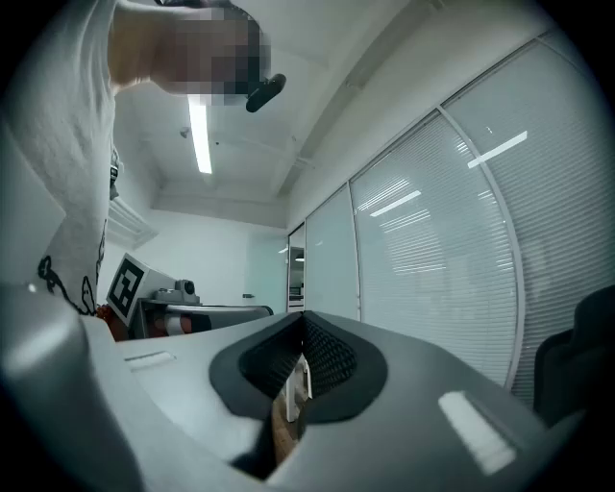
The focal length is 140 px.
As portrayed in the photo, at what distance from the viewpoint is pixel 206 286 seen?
2392 mm

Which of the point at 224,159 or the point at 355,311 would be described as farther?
the point at 224,159

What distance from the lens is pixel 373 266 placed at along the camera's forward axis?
44.15 inches

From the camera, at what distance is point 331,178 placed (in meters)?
1.827

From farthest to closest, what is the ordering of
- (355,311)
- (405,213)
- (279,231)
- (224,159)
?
(279,231)
(224,159)
(355,311)
(405,213)

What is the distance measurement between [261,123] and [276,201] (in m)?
1.838

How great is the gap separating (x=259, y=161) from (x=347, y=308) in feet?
9.335

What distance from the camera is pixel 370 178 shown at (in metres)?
1.249

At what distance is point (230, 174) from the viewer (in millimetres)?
2783

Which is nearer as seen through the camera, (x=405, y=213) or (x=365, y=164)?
(x=405, y=213)

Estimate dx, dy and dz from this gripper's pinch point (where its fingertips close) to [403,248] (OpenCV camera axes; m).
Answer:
(0.691, -0.005, 0.796)

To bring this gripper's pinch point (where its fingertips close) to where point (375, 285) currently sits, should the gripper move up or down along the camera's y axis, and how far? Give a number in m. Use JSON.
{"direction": "down", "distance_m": 0.304}

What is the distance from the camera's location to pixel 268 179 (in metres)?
3.047

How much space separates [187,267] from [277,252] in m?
1.853

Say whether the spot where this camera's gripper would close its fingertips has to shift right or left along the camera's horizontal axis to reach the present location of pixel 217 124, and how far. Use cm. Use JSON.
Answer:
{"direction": "left", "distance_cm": 135.1}

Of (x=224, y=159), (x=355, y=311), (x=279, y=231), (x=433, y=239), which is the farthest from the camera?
(x=279, y=231)

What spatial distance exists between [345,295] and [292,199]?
2.441 meters

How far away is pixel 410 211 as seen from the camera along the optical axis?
0.869 m

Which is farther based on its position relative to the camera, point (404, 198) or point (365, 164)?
point (365, 164)

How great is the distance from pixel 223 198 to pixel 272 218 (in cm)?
121.8

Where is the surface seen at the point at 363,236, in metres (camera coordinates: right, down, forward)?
(0.530, -0.042, 1.263)

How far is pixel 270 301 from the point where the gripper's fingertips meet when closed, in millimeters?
3013

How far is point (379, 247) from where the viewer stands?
1.097 metres

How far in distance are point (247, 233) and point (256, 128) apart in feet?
6.583

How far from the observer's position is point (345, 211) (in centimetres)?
152.6

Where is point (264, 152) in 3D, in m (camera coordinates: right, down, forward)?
(-0.733, -1.618, 2.344)

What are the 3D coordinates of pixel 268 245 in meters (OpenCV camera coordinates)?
(-0.793, 0.087, 3.084)
